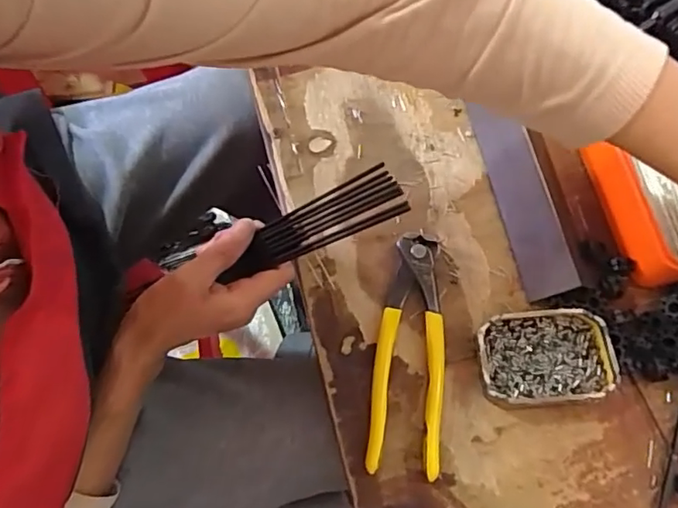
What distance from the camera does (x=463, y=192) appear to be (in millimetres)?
436

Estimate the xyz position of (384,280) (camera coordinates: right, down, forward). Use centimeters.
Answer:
(3.4, 2.0, 41.2)

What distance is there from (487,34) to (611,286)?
0.212 metres

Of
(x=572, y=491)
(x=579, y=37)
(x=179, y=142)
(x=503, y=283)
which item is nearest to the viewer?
(x=579, y=37)

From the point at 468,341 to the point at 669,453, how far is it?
0.147 m

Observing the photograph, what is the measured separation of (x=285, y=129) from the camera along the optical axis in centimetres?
45.4

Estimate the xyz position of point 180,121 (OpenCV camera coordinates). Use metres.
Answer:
(-0.151, -0.127, 0.529)

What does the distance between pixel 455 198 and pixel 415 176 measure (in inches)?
1.44

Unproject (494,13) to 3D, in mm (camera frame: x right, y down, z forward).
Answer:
(77, -118, 272)

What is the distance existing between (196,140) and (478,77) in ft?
1.046

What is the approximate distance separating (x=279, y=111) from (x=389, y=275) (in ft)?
0.550

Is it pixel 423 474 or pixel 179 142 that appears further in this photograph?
pixel 179 142

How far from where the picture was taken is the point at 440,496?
0.358 metres

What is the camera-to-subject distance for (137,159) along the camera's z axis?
53.0 cm

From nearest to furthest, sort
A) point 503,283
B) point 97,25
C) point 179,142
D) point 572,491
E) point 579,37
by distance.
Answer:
point 97,25, point 579,37, point 572,491, point 503,283, point 179,142

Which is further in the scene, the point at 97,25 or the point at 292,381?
the point at 292,381

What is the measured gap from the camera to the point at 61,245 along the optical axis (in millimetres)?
363

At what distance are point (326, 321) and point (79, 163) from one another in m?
0.314

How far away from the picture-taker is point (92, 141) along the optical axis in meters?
0.536

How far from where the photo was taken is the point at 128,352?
1.312 ft

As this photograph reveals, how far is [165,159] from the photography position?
1.755 feet

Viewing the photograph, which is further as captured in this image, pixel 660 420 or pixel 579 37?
pixel 660 420

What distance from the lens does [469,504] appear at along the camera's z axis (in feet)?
1.166
